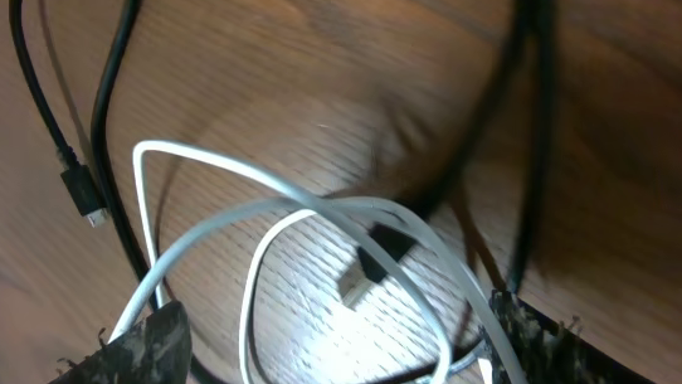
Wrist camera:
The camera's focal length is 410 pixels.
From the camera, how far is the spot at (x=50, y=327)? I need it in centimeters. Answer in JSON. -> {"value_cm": 21.3}
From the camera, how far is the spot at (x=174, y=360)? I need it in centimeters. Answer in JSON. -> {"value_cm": 8.8}
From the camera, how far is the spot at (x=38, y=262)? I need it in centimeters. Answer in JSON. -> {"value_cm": 20.8}
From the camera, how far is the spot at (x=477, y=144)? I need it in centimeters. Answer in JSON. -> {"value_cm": 11.4}
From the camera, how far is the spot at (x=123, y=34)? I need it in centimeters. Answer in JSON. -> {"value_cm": 15.6}
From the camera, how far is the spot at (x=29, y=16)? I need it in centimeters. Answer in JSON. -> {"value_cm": 17.8}
